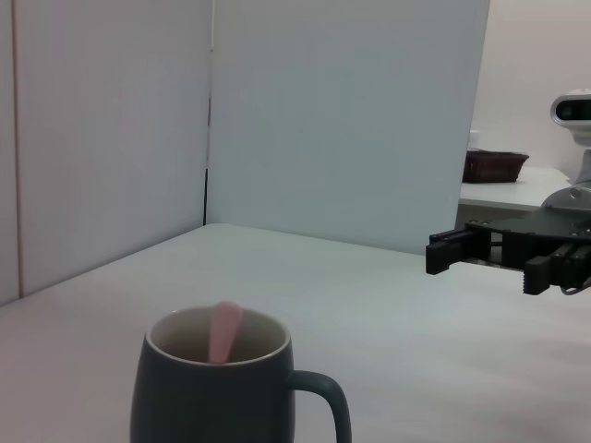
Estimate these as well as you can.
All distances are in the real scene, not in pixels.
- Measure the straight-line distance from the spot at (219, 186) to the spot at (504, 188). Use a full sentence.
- The distance separating the spot at (219, 186) and the spot at (504, 188) is roughly 104.3 cm.
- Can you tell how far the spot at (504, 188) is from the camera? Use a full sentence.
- Seen from the camera, the spot at (504, 188) lies at a depth of 166.3 cm.
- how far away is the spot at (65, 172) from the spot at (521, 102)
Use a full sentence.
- The actual distance between the spot at (521, 102) and the spot at (65, 172) is close to 183.2 cm.
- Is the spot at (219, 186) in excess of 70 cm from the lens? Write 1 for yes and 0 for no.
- 1
